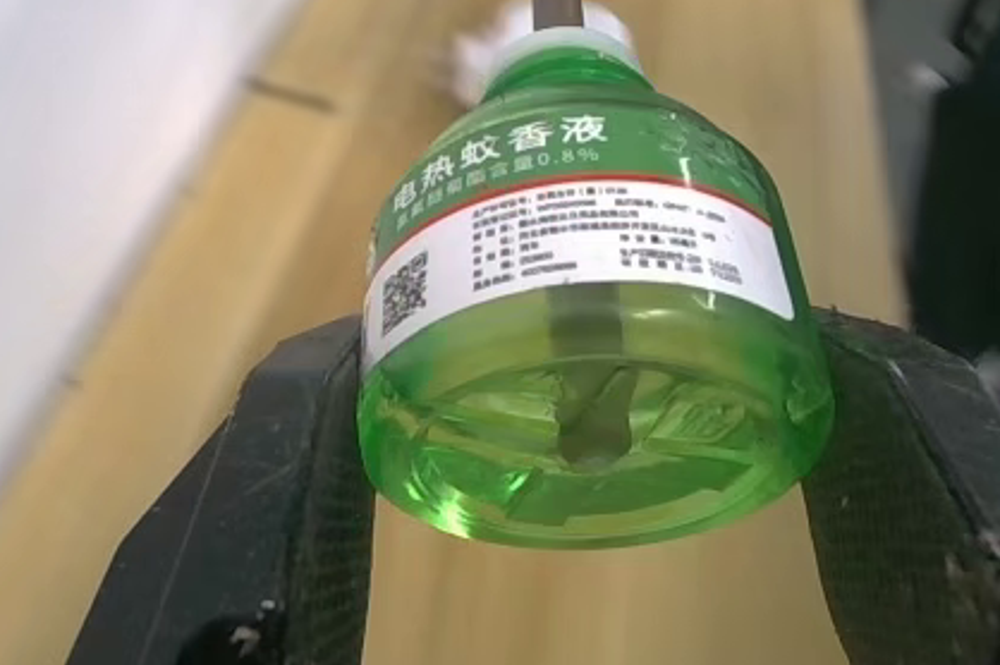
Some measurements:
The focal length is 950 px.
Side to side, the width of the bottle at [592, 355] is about 4.7 centimetres.
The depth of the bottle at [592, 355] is 7.2 centimetres.
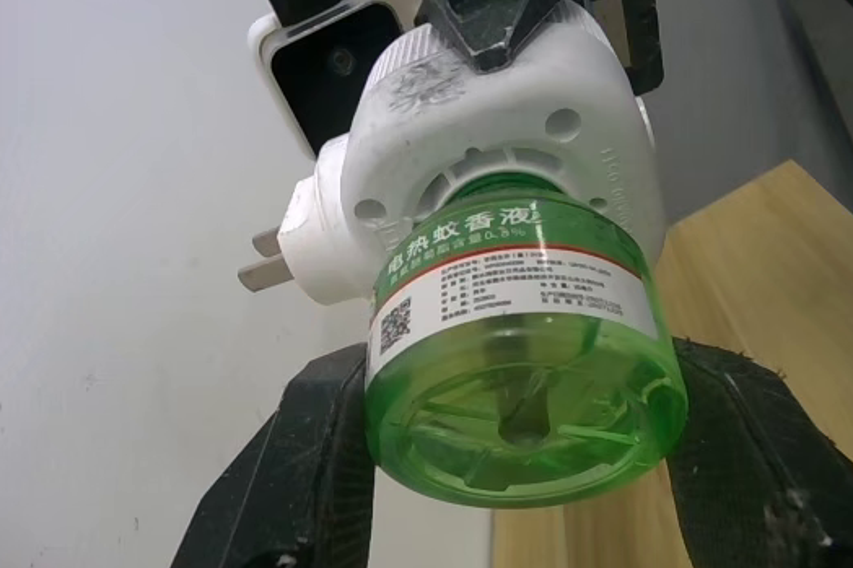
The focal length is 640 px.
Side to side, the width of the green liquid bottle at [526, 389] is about 3.8 centimetres.
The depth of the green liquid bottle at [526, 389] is 7.8 centimetres.
